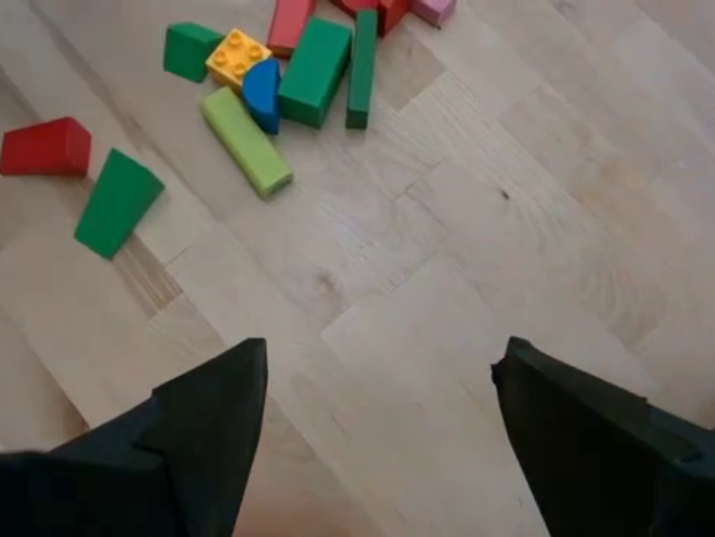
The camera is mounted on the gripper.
Toward which side of the frame must the yellow studded square be moved to get to the green block located at (127, 187)? Say left or right. -> Left
Quick one: in the image, is the green block located at (127, 187) right of the blue block located at (264, 76) or left of it? -> Left
Using the blue block located at (264, 76) as the anchor, which vertical direction in the image is the green block located at (127, 187)? Answer up or down. -> Down
In the image, is the yellow studded square up or down from the green block located at (127, 187)? -> Up
Does a forward translation of 0.38 m leave the gripper's fingertips short of the point level with the yellow studded square? Yes or no? -> No
Quick check: if the gripper pushes 0.4 m straight ahead, do the fingertips stop short of the green block located at (127, 187)? Yes or no? -> No
